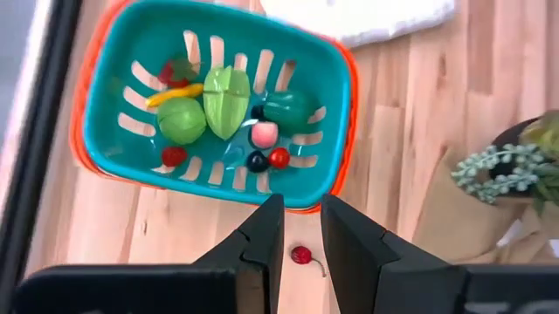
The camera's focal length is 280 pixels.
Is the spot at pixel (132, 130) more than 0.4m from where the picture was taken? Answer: Nope.
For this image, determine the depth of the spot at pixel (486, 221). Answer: I'd estimate 37.2cm.
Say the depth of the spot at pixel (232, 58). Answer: Close to 30.8cm.
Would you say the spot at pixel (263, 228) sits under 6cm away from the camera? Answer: Nope.
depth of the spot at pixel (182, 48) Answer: Roughly 29.7cm from the viewpoint.
